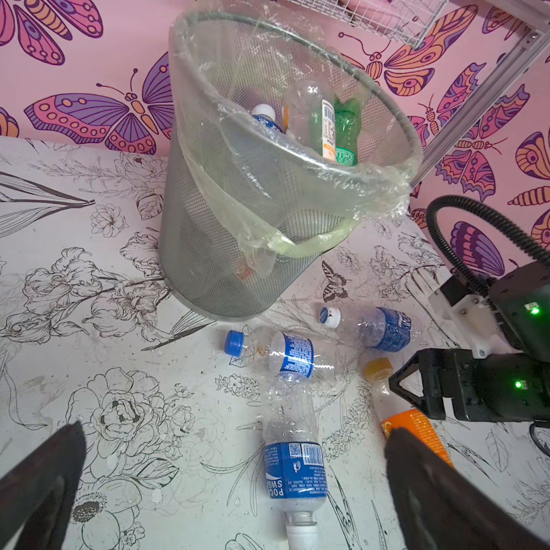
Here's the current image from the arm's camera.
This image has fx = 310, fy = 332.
How far ahead of your fingertips is the blue-label bottle at column 293, row 457, counting only the way the gripper faces? (Unit: millimeters) Format: JSON
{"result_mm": 149}
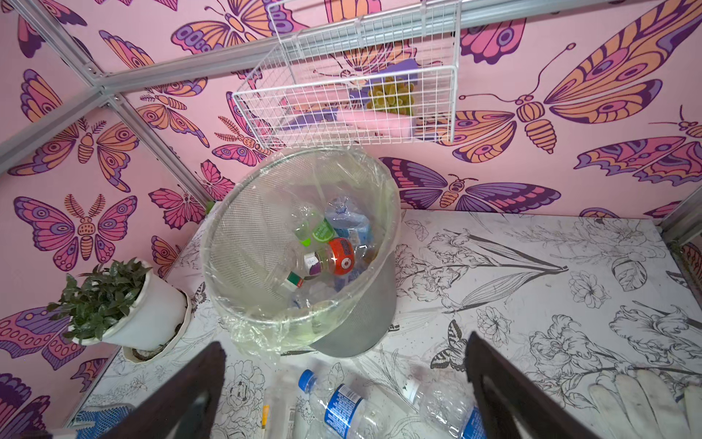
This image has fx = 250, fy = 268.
How far ahead of your fingertips is the bin at column 243, row 235, counting only the way the gripper faces? (Unit: millimeters) Format: JSON
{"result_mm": 272}
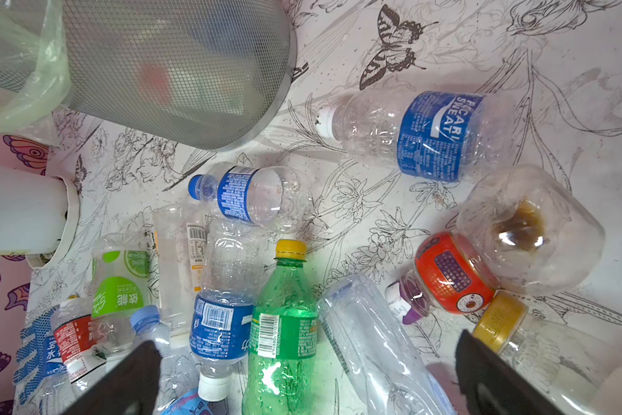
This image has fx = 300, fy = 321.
How far ahead of your fingertips is the bin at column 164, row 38, counting only the way the gripper faces? (Unit: millimeters) Format: JSON
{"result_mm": 198}
